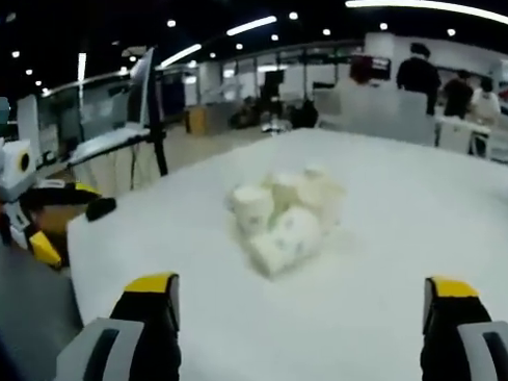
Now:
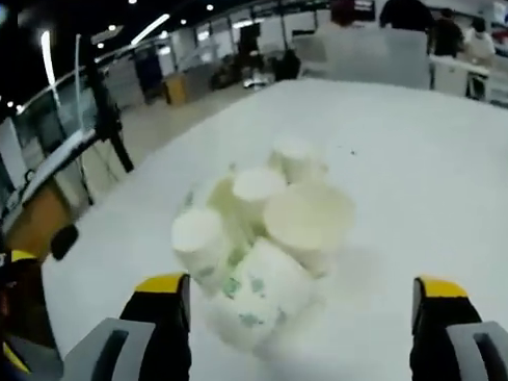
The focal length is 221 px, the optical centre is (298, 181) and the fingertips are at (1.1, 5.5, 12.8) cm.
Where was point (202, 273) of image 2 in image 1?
[250, 221]
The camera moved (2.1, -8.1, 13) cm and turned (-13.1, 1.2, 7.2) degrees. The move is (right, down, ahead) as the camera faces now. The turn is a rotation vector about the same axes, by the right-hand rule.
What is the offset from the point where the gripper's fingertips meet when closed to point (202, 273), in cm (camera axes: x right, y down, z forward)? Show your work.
In image 1: (250, 221)
Lens distortion: too large to triangulate
Depth: about 16.6 cm
Right of the camera: about -8.3 cm
Down from the camera: about 7.9 cm
From the fingertips = (right, down, depth) - fingertips = (-8.3, 7.9, 16.6) - (1.1, 5.5, 12.8) = (-9.4, 2.4, 3.8) cm
Between the fingers? no
